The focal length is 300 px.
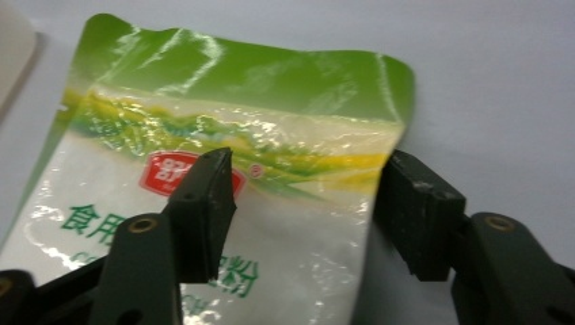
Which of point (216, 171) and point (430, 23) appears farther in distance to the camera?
point (430, 23)

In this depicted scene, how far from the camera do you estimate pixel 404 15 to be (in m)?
0.149

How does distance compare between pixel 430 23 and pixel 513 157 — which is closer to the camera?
pixel 513 157

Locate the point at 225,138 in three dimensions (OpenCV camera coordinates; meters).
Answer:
(-0.026, -0.010, 0.123)

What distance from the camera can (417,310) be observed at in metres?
0.113

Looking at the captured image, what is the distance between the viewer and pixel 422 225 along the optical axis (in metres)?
0.076

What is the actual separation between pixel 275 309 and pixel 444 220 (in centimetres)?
5.4

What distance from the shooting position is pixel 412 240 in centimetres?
8.0

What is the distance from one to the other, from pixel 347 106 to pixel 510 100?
7.2 cm

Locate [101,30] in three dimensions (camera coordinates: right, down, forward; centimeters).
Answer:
(-11.2, -8.0, 17.6)

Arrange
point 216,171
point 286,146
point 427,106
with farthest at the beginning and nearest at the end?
1. point 427,106
2. point 286,146
3. point 216,171

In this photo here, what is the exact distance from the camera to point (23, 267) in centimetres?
13.7

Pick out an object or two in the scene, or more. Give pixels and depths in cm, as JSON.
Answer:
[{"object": "green-and-white glossy plastic food pouch", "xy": [292, 229], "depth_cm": 9.5}]

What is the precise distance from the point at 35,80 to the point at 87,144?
8.4 centimetres

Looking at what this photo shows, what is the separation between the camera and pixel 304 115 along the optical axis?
118 mm

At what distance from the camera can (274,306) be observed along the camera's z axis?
0.088 m

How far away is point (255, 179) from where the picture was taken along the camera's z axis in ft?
0.354

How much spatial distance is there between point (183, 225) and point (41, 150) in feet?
0.476
